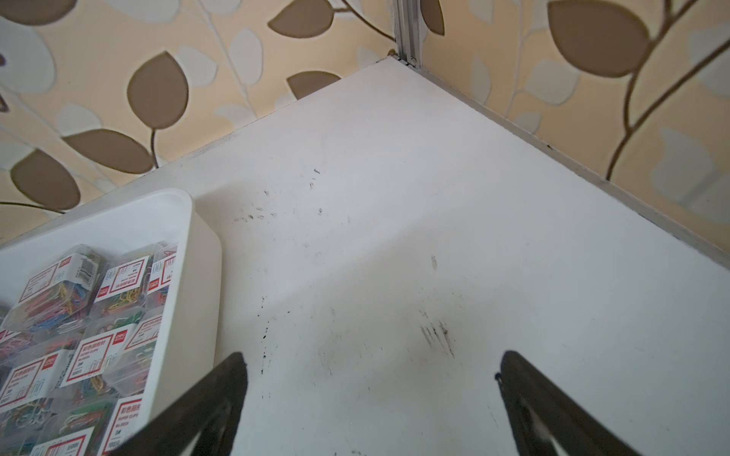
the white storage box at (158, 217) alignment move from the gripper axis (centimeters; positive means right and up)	[-23.9, -3.3]
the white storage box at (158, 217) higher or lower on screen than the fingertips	higher
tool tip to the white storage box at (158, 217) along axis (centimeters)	19.3
